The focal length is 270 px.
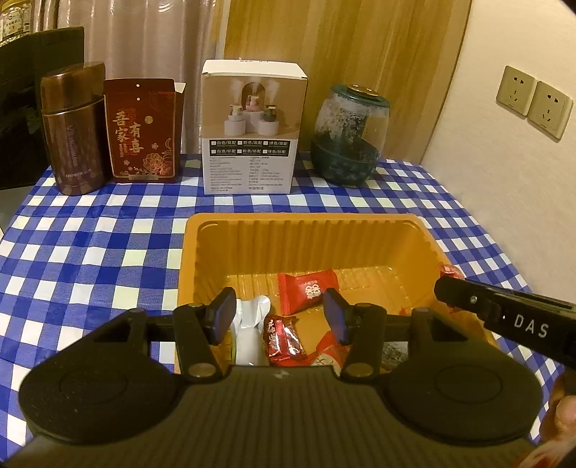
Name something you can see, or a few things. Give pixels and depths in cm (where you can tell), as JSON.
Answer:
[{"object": "orange plastic tray", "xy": [306, 230], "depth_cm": 28.0}, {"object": "white packet", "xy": [250, 317], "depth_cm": 22.4}, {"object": "dark red gift box", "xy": [142, 130], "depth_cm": 32.5}, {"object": "green glass jar", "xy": [347, 137]}, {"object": "red candy packet", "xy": [308, 290], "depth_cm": 25.7}, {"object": "white carton", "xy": [252, 126], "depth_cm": 33.3}]

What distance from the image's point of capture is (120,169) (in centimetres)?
35.7

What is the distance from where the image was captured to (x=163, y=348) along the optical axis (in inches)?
8.18

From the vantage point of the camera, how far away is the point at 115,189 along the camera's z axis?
36.0 cm

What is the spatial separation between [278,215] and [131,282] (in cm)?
17.2

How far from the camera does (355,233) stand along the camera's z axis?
0.293 metres

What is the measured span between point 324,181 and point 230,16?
1.087 feet

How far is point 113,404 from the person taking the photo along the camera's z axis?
0.041 meters

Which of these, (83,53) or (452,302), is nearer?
(452,302)

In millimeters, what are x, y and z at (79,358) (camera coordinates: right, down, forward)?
(-56, 36, 52)

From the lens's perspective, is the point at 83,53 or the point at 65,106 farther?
the point at 83,53

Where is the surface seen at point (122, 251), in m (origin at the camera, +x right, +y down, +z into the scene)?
(-0.187, 0.028, 0.278)

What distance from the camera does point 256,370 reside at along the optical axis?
6.0 cm

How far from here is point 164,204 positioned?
356mm

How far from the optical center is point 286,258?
0.292m

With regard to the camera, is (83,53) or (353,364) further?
(83,53)

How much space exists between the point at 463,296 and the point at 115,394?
0.188 metres

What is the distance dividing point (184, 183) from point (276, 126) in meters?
0.171
